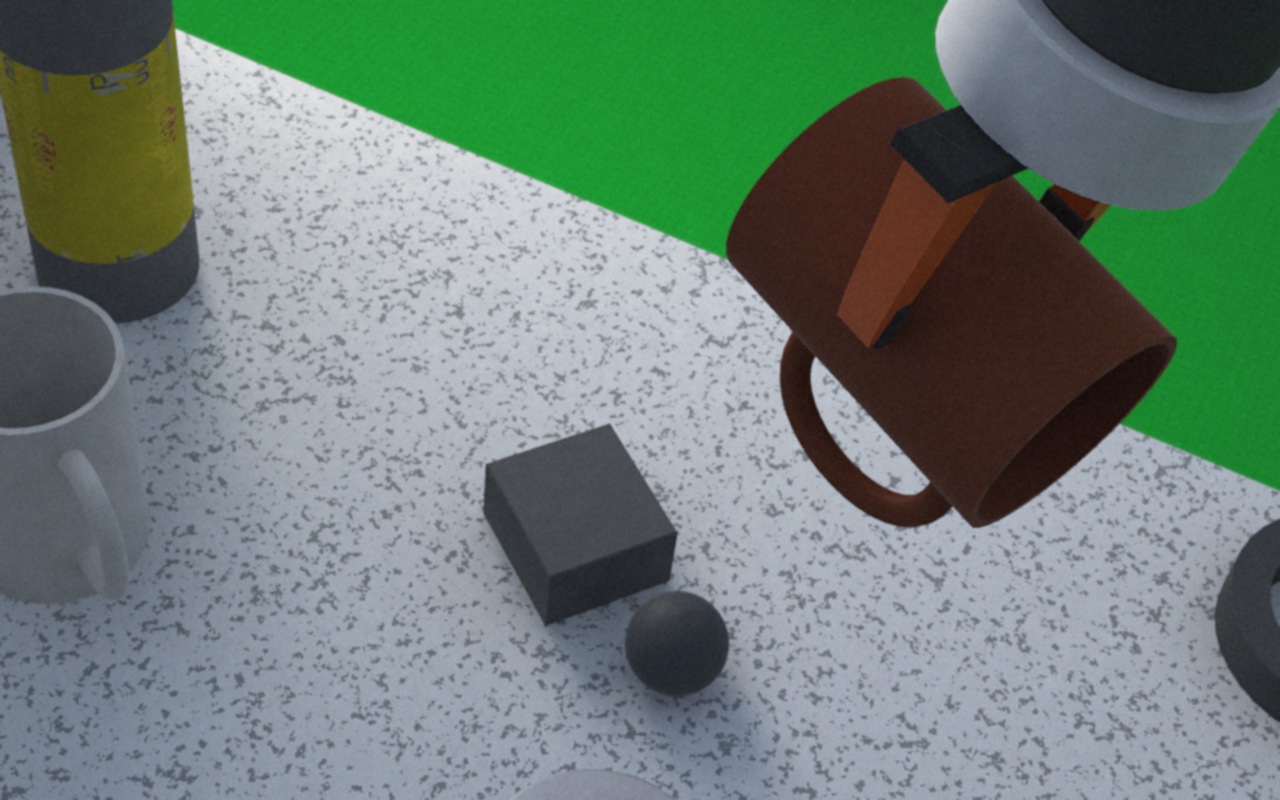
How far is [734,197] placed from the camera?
6.384 ft

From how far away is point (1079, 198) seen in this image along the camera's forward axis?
0.587m

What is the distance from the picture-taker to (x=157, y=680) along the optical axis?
0.823m

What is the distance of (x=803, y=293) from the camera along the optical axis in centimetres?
57.1

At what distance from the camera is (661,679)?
815mm

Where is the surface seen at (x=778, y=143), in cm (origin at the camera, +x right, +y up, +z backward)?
(13.6, 25.2, -200.1)

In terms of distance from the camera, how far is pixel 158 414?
91.2 centimetres

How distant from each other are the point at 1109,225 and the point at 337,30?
31.11 inches

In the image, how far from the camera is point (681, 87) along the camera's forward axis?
80.42 inches

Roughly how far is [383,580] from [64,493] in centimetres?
14.2

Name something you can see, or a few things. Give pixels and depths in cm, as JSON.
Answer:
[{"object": "mug", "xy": [960, 333], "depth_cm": 54.3}]

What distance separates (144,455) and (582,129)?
114.2 cm

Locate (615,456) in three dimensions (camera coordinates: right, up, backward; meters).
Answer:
(-0.011, -0.024, -0.873)

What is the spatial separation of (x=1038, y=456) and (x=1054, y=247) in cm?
7.6

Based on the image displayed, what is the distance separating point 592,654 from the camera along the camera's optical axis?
0.850 metres

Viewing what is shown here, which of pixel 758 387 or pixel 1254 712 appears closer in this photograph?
pixel 1254 712

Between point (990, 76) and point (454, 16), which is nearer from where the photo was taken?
point (990, 76)

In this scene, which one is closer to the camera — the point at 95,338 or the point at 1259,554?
the point at 95,338
